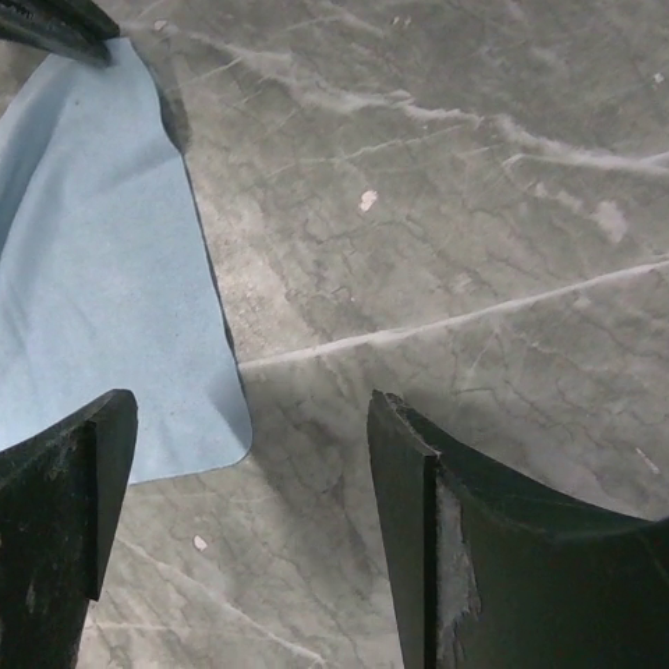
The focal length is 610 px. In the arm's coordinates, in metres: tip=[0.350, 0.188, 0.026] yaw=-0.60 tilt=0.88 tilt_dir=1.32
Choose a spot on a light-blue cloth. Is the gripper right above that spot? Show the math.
Light-blue cloth: pixel (60, 293)
Where the gripper would land: (277, 396)
Error right in the picture ≈ -0.073 m
Error up in the picture ≈ 0.029 m
Picture right, in the arm's axes = (cos(yaw), sin(yaw)) = (cos(-0.60), sin(-0.60)) = (0.825, -0.565)
Picture up, in the arm's axes = (-sin(yaw), cos(yaw)) = (0.565, 0.825)
Move = error right · picture right + error up · picture up = -0.073 · (0.825, -0.565) + 0.029 · (0.565, 0.825) = (-0.044, 0.065) m
New position = tip + move = (0.350, 0.188) + (-0.044, 0.065) = (0.306, 0.253) m
Distance to move = √((-0.044)² + 0.065²) = 0.078 m
Lined up (within 0.02 m)? 0.078 ≥ 0.02, so no
